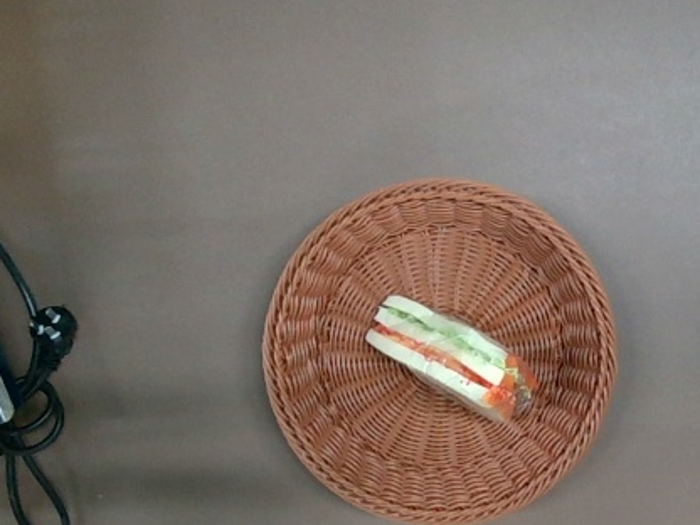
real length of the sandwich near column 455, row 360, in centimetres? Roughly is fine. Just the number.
15
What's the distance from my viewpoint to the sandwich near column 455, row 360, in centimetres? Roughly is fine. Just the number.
49
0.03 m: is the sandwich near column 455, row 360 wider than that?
Yes.
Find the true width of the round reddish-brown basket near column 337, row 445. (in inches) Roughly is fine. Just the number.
12
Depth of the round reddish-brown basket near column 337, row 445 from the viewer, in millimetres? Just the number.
580
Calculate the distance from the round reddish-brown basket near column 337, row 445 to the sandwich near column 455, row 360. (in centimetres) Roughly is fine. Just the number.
16
